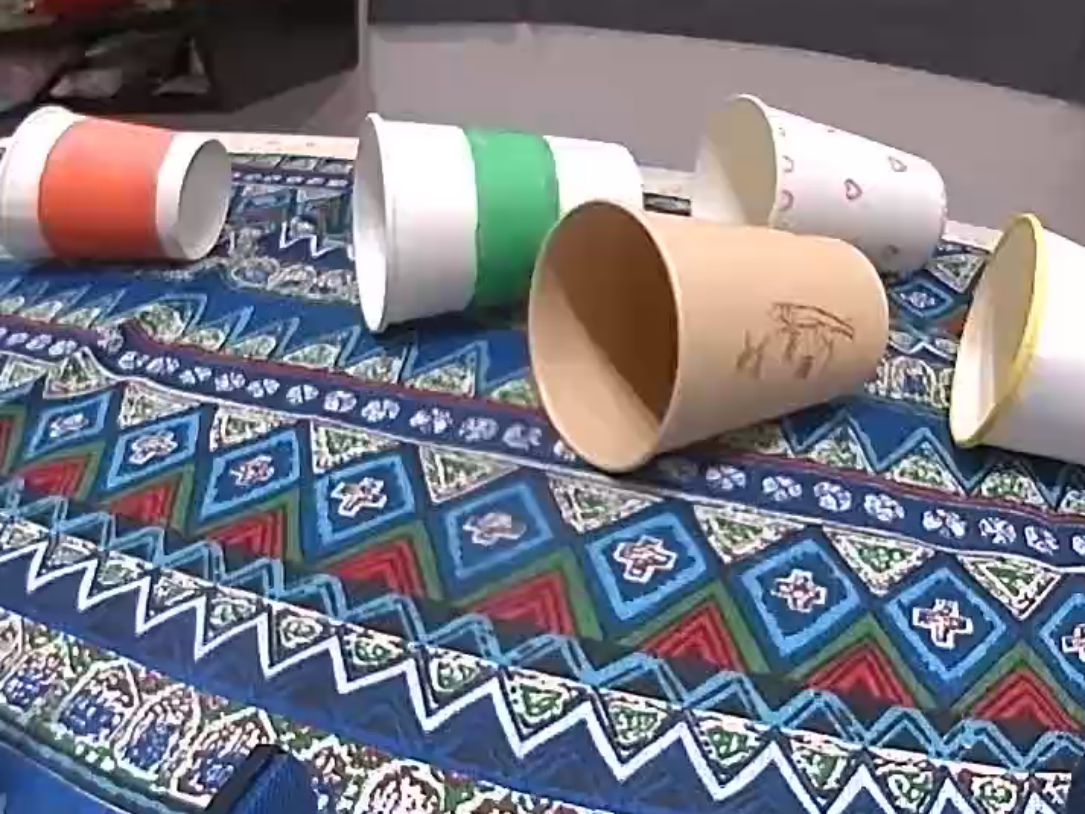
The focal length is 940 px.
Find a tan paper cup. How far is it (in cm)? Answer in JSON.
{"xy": [685, 332], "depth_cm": 21.3}
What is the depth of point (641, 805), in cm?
16.2
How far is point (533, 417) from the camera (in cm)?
26.9
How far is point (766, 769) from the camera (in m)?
0.17
